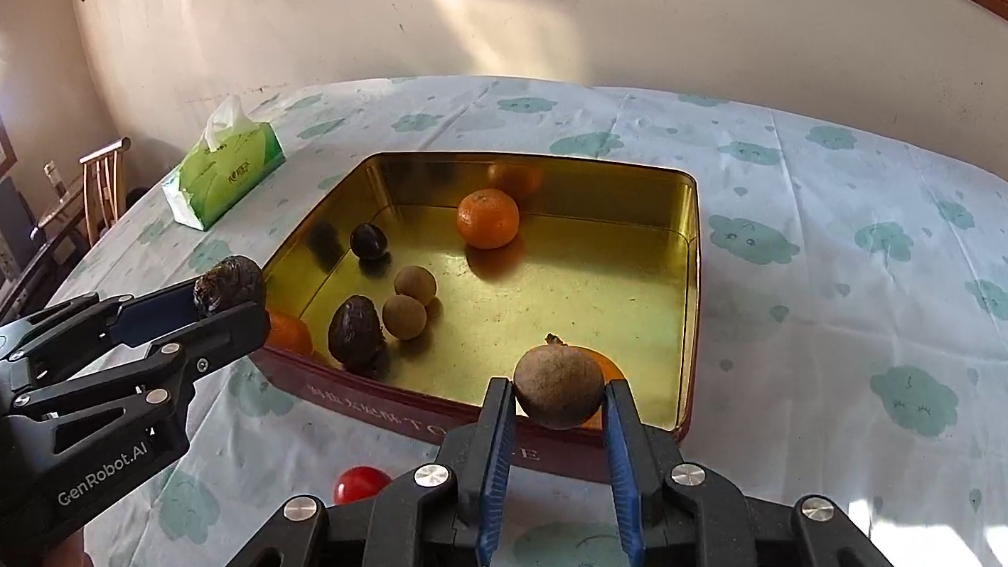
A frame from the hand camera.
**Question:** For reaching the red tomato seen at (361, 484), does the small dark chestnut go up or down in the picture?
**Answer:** Down.

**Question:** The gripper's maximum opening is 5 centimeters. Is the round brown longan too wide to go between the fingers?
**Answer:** No.

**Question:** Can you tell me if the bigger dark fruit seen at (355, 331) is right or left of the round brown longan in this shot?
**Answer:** Left.

